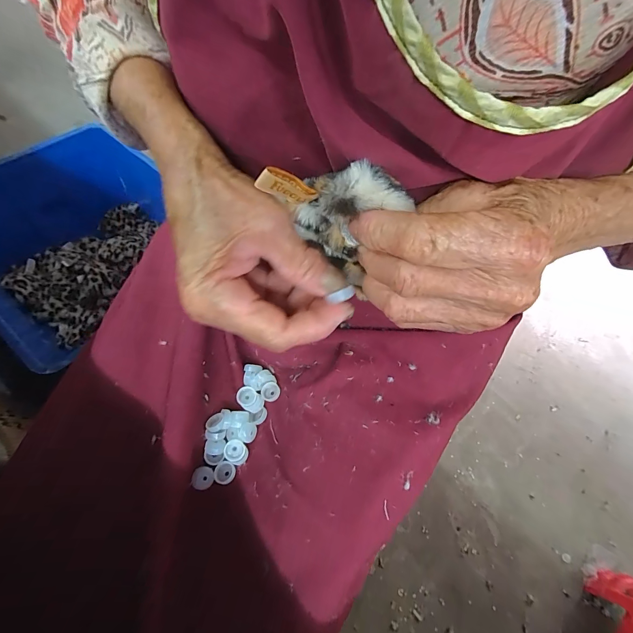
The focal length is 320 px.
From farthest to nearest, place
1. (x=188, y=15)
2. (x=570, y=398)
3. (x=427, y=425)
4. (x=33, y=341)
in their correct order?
(x=570, y=398)
(x=33, y=341)
(x=427, y=425)
(x=188, y=15)

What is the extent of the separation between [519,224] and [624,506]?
3.644 feet

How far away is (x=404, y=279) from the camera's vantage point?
14.3cm

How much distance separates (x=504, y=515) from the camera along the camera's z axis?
0.798m

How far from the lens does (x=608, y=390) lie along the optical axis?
1.008 metres

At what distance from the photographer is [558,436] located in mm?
917

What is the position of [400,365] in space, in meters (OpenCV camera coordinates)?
(0.065, 0.038, 0.250)

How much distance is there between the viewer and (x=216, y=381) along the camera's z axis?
286 mm

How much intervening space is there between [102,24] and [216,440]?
0.288m

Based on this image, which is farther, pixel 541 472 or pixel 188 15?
pixel 541 472

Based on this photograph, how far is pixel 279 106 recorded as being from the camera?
169mm

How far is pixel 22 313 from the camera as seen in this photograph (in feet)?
2.746

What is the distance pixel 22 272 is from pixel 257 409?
986mm

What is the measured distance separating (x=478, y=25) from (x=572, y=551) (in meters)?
1.082

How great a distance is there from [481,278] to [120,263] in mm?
1016

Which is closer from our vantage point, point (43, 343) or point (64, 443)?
point (64, 443)

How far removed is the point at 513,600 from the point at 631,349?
0.875 meters

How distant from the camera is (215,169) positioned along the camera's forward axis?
0.162 metres

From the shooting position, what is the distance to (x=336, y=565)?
7.91 inches

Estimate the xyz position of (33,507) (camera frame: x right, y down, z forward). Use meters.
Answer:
(-0.193, 0.130, 0.222)

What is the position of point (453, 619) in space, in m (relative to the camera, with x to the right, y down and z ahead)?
(0.289, 0.637, 0.682)

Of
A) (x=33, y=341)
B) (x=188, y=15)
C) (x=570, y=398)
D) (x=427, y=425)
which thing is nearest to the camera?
(x=188, y=15)

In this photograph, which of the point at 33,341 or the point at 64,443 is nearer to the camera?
the point at 64,443
